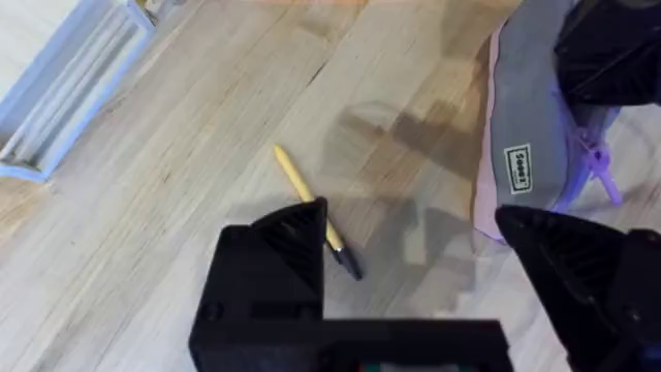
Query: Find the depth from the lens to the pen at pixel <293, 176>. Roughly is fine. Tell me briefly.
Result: I'd say 35cm.
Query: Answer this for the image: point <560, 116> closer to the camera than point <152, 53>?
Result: yes
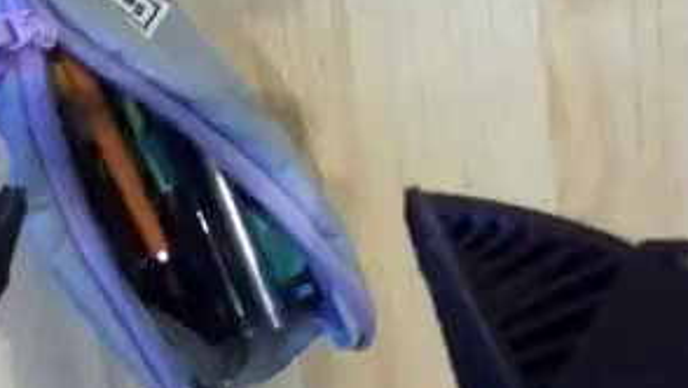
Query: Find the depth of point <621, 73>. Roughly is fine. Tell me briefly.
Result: I'd say 43cm.
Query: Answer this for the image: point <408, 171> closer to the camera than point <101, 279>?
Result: no
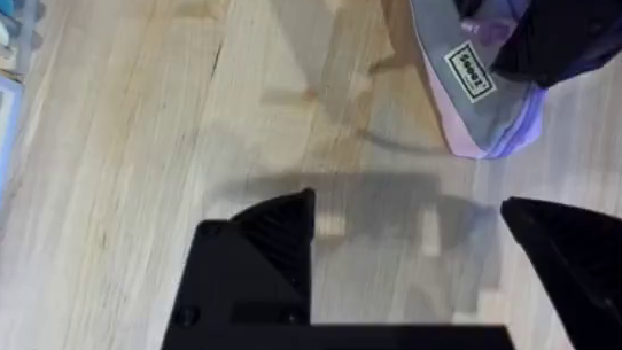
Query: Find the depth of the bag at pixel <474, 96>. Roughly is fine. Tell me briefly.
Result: I'd say 29cm.
